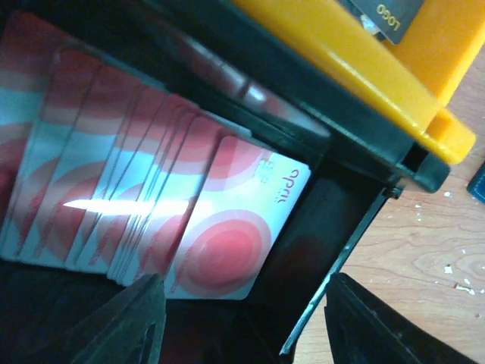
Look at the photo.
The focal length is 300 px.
Query: How much further along its pointing direction must the tool tip go to reach the level of the card near (253, 185)? In millimetres, please.
Result: 55 mm
Query: wrist cam: the card near (253, 185) above or below the jaws' center line, how far
In millimetres, please.
Result: 12 mm up
Query: L/R offset to the card near (253, 185) from the tips? In millimetres, please.
Result: 4 mm to the right
